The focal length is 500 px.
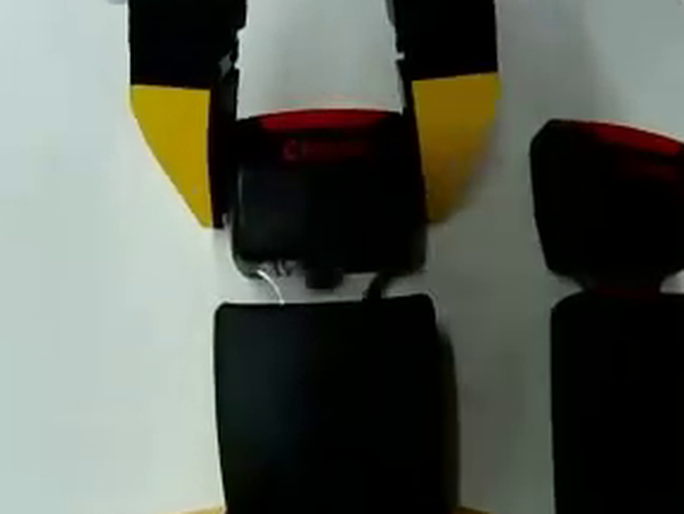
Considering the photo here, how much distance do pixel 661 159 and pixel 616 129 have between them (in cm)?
1.6

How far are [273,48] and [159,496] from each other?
0.499ft

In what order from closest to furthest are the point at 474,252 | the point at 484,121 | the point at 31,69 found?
the point at 484,121
the point at 474,252
the point at 31,69

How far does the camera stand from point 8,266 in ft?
0.465

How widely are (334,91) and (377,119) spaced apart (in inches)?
1.55

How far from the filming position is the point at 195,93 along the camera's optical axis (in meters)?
0.110

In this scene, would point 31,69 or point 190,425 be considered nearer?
point 190,425

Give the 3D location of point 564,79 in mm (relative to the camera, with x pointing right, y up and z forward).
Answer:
(84, 67, 168)

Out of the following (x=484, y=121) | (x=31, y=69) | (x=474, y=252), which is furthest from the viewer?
(x=31, y=69)

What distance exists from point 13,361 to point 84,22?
0.468 ft

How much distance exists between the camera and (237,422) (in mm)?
100

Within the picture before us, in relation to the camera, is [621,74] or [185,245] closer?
[185,245]

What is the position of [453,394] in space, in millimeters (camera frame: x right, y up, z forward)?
(30, -37, 131)

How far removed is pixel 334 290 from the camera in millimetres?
134

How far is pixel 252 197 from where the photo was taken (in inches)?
4.97

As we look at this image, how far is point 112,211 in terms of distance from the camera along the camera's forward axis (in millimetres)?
148

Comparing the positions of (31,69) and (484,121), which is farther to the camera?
(31,69)

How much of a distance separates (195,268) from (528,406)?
0.103 m

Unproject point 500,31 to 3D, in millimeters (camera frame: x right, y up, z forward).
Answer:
(62, 88, 175)

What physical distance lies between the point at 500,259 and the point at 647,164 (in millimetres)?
52

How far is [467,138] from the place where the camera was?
121 millimetres

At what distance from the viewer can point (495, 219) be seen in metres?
0.148

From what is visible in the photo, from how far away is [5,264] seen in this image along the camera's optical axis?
0.466 ft
